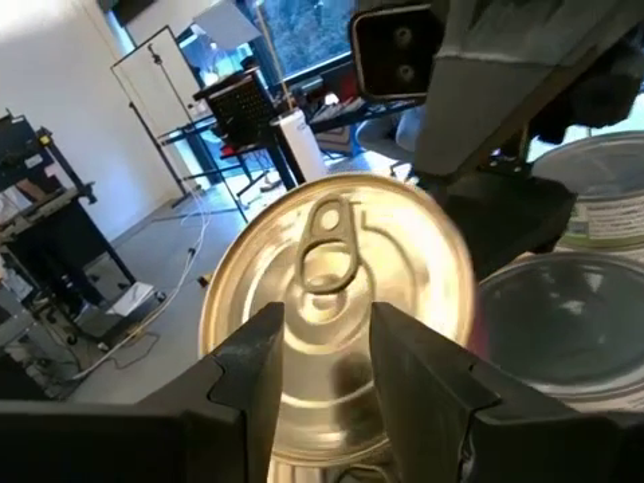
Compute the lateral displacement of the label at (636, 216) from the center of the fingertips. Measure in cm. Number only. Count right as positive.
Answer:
17.1
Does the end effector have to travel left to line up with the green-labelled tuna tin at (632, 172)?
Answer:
no
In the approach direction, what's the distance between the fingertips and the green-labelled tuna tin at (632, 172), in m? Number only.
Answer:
0.139
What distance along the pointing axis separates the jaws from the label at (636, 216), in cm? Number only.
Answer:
12.1
